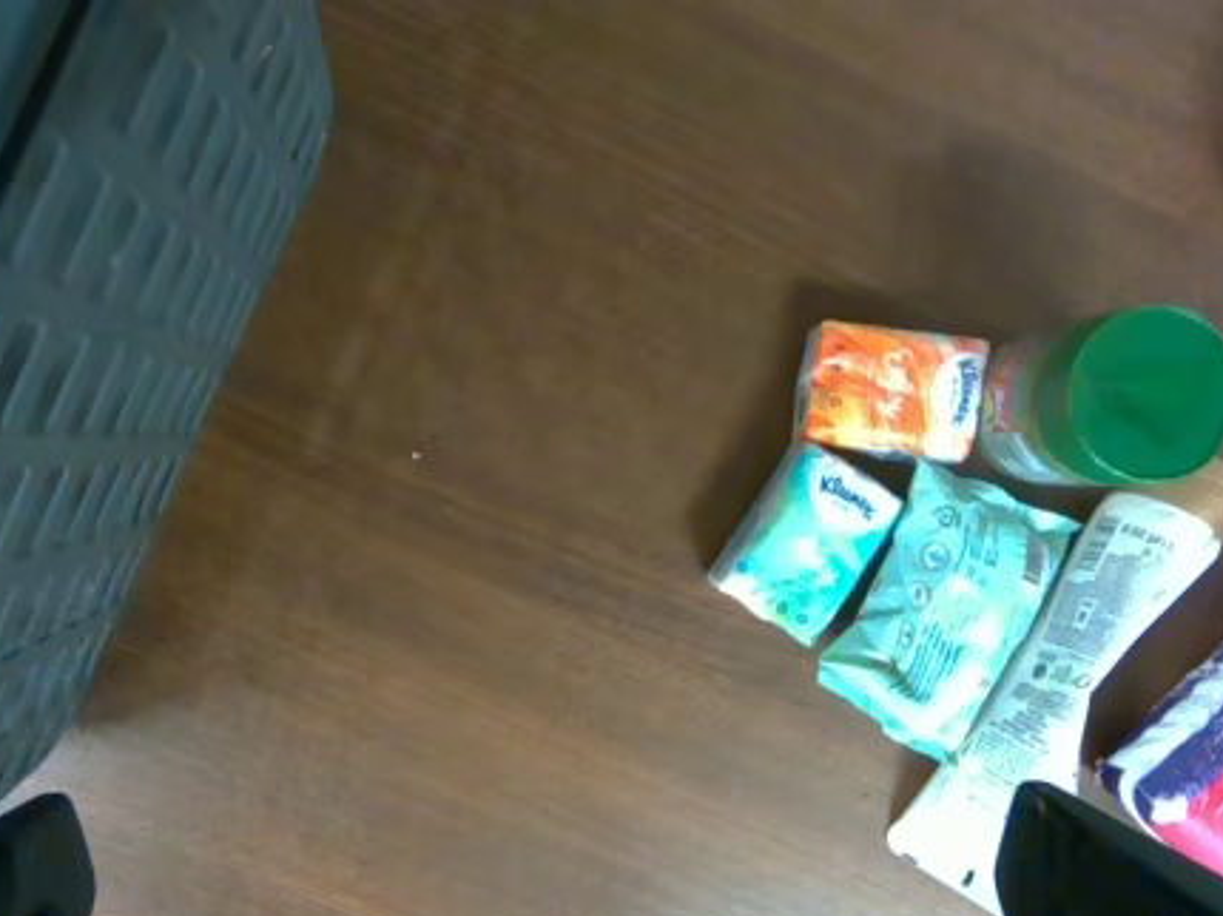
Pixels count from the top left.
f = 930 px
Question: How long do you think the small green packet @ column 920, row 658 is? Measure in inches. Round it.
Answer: 5

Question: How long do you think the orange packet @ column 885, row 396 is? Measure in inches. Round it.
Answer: 3

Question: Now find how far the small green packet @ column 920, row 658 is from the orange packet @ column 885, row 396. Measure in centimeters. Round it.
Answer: 11

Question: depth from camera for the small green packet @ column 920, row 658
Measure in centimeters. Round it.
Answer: 38

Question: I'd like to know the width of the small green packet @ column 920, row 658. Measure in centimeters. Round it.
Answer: 6

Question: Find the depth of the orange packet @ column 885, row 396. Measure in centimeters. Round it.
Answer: 39

